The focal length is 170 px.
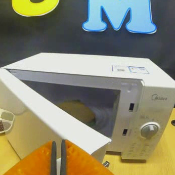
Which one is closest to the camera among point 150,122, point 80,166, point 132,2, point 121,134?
point 80,166

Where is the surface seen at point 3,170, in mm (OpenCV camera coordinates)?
(-195, 243, 325)

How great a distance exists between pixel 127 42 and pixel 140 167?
60.5 cm

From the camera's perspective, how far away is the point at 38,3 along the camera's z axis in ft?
2.363

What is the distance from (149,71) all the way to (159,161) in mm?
286

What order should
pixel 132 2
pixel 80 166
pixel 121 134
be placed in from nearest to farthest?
1. pixel 80 166
2. pixel 121 134
3. pixel 132 2

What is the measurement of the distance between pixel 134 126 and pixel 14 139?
10.45 inches

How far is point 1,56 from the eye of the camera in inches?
32.76

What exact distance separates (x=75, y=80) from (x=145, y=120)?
7.05 inches

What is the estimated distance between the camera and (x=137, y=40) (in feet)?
2.389

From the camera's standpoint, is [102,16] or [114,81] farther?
[102,16]

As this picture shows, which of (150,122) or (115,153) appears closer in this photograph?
(150,122)

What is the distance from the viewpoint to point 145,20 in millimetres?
689

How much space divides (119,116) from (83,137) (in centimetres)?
22.4

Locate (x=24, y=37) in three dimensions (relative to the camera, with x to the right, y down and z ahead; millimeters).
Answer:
(-328, -301, 788)

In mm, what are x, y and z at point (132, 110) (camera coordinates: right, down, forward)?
(98, 57, 345)

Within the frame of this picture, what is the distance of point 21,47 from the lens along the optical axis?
80.7 centimetres

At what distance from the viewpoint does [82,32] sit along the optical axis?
0.751 meters

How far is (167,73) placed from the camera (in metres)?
0.749

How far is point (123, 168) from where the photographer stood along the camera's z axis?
375 mm

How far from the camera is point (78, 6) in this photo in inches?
27.95

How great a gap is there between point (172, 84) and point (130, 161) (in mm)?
256
